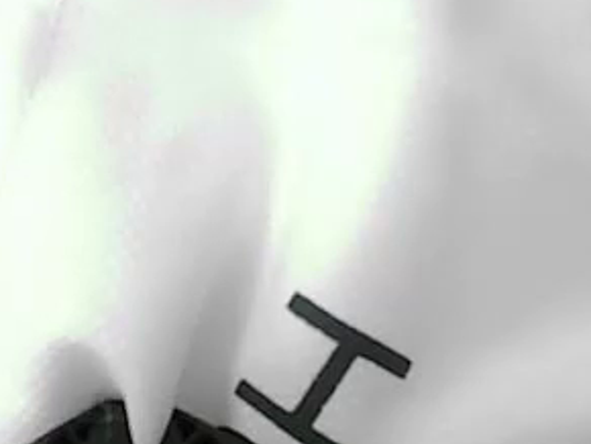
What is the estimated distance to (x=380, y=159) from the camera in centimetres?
12.2

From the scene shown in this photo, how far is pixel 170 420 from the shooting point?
12.1 cm

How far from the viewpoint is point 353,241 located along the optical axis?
12.2 centimetres

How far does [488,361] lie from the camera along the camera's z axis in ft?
0.41

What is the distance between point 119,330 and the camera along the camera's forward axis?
11.9cm

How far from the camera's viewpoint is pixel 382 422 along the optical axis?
12.5 cm

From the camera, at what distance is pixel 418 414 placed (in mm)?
124

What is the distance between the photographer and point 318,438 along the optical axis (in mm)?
125

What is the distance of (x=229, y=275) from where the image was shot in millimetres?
124
